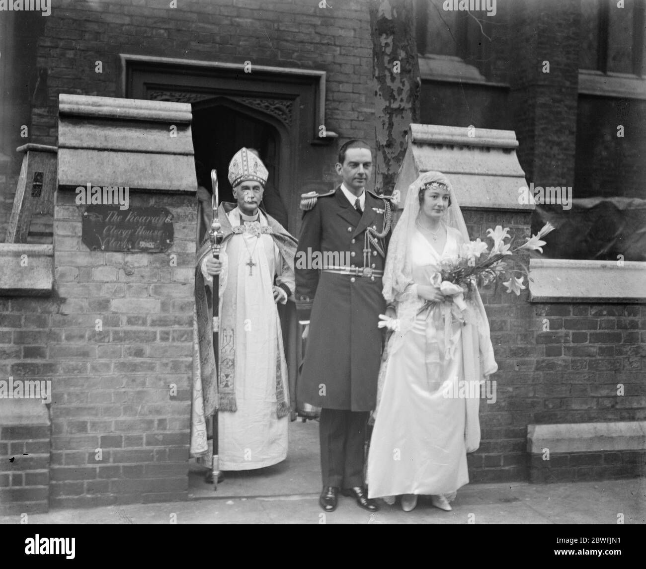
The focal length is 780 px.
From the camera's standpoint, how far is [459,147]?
5.32 metres

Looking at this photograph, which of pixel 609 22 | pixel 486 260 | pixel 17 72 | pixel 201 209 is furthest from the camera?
pixel 609 22

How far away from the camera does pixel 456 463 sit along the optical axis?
466cm

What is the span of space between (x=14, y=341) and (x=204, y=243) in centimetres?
144

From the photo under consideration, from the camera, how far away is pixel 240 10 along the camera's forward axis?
27.9 feet

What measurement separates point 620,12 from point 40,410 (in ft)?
34.7

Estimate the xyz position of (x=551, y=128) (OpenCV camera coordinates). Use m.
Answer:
(3.04, -2.07, 10.37)

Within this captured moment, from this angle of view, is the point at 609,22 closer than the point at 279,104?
No

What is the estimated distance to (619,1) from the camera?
11.6 metres

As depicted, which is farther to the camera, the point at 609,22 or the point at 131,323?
the point at 609,22

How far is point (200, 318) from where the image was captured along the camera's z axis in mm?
5129

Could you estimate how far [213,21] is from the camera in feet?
27.7

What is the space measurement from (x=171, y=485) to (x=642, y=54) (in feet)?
32.5

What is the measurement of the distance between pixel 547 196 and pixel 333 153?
10.5 ft

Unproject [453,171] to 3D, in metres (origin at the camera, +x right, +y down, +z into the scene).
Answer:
(0.87, -0.75, 5.20)

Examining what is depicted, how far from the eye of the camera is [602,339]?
5.46m

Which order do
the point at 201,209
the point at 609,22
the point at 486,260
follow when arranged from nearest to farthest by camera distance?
the point at 486,260, the point at 201,209, the point at 609,22

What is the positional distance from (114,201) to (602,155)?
8503mm

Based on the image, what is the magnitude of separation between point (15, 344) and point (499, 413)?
3126 mm

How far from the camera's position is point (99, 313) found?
15.0 ft

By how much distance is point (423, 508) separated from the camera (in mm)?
4785

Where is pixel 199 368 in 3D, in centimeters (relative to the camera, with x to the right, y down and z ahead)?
(-79, 54, 498)

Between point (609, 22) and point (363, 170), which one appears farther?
point (609, 22)
